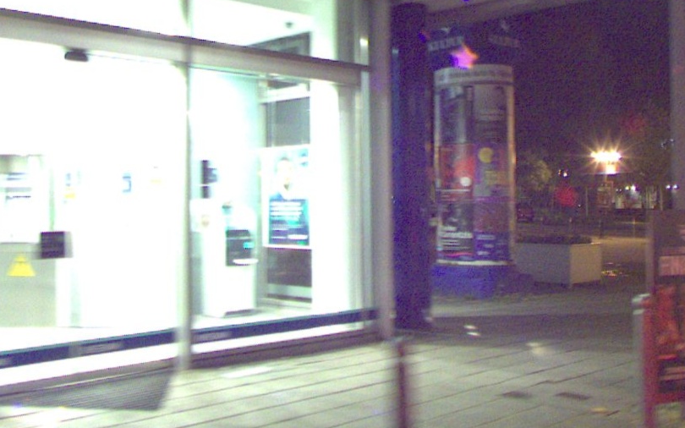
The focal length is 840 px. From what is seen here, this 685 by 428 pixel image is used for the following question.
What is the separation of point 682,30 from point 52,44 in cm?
442

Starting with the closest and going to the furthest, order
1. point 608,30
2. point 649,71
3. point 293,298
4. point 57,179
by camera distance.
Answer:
point 57,179
point 293,298
point 608,30
point 649,71

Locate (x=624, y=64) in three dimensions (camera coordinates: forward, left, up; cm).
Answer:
(6759, -2153, 1117)

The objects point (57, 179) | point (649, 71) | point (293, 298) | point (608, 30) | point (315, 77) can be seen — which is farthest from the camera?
point (649, 71)

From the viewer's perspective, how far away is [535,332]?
916 centimetres

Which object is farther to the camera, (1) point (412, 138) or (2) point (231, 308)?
(2) point (231, 308)

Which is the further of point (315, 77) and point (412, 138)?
point (412, 138)

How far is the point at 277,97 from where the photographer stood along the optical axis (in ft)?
36.2

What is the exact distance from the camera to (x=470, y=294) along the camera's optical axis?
1254cm

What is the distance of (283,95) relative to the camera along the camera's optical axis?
10878 mm

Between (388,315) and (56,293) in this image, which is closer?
(56,293)

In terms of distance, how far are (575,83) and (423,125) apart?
172 ft

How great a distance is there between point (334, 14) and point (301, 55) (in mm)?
955

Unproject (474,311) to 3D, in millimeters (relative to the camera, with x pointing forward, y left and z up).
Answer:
(10706, -1595, -1158)

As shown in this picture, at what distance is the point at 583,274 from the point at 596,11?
48231 millimetres

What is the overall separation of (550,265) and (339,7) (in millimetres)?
7703

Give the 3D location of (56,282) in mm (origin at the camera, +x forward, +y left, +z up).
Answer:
(9217, 3236, -753)

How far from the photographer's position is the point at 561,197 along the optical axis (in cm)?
6894

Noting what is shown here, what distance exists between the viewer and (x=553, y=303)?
12.0 meters

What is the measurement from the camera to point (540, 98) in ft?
186

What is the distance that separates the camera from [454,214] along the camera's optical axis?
13.0 meters

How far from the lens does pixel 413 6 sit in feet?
30.4

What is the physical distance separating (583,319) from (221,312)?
4268 mm
